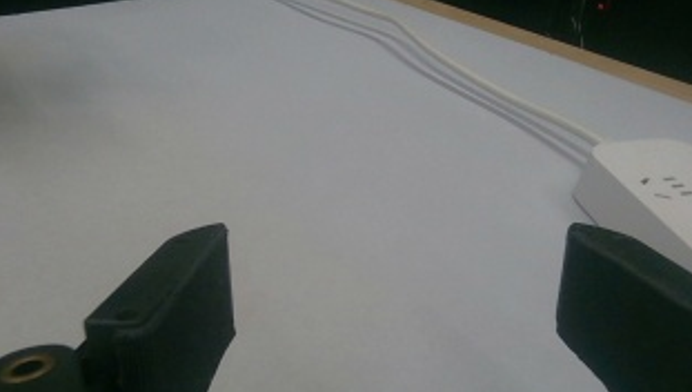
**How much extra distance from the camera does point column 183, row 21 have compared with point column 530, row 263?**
Estimated 27.7 cm.

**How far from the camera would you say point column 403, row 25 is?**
The depth is 48.9 cm.

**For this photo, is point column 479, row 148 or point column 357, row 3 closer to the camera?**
Point column 479, row 148 is the nearer one.

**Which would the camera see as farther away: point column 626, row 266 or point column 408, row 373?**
Point column 408, row 373 is deeper.

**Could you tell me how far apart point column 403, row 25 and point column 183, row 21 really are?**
Looks like 23.1 cm.

